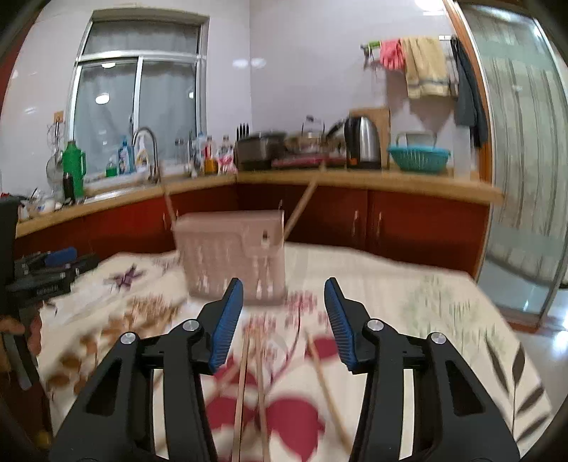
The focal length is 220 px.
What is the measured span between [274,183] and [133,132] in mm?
1189

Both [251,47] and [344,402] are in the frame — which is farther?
[251,47]

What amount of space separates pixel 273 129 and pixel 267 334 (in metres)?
1.630

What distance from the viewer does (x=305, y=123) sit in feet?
3.089

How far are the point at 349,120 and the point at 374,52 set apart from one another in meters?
0.670

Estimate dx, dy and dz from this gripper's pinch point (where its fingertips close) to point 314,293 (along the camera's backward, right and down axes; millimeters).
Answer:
(-262, 54, 82)

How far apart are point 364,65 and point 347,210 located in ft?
3.226

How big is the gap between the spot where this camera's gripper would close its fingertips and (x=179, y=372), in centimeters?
8.6

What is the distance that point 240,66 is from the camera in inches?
61.02

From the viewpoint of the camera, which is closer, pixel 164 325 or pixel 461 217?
pixel 164 325

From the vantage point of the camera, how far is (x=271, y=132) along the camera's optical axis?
1.213 meters

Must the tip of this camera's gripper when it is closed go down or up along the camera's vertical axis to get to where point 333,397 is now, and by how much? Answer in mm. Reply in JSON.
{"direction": "down", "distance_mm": 147}

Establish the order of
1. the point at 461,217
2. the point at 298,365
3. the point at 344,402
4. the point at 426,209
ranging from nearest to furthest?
the point at 344,402, the point at 298,365, the point at 461,217, the point at 426,209

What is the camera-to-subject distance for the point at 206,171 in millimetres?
1401

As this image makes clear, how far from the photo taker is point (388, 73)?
35.32 inches

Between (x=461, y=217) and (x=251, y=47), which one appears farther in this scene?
(x=251, y=47)

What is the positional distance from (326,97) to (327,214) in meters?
0.934

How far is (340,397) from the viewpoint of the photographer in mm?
182

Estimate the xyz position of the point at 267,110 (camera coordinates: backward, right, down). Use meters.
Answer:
(-1.621, -0.146, -0.977)

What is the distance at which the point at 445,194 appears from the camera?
0.461 m

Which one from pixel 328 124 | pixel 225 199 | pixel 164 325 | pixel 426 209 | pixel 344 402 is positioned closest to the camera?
pixel 344 402

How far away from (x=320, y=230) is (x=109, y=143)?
158.2 centimetres

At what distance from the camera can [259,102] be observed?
65.28 inches

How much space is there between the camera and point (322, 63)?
3.789 ft

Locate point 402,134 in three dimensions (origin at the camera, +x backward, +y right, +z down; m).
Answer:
(-0.817, 0.527, -0.425)

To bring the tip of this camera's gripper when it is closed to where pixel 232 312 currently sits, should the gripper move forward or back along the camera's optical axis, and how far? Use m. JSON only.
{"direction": "back", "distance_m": 0.033}

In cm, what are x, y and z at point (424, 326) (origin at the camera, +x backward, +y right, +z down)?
(-26.2, 21.5, 15.0)
